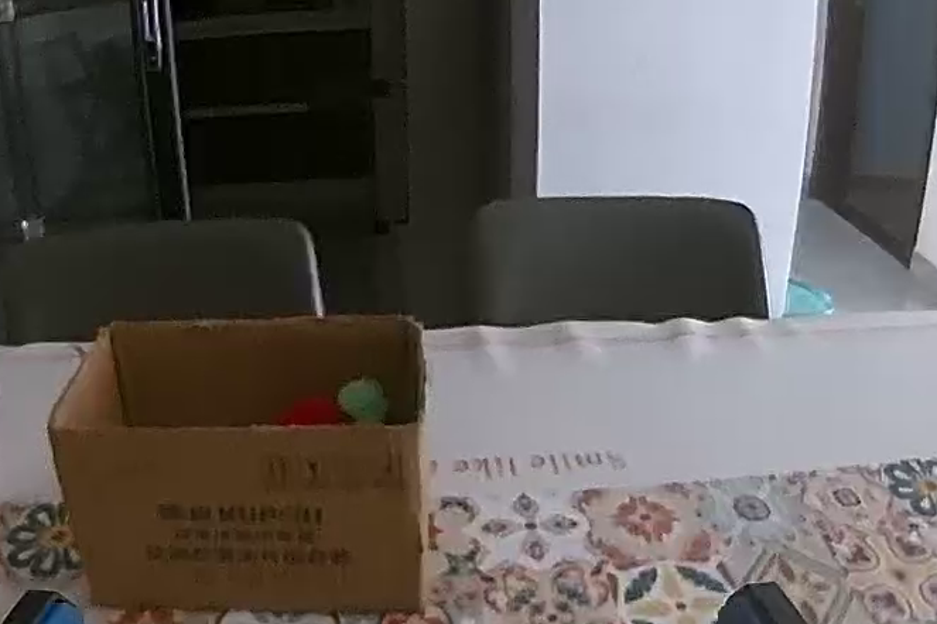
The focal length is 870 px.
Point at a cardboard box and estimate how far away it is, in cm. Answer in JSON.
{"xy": [191, 503], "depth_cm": 52.4}
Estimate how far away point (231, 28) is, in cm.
333.2
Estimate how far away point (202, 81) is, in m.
3.421
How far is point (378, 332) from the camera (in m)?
0.628
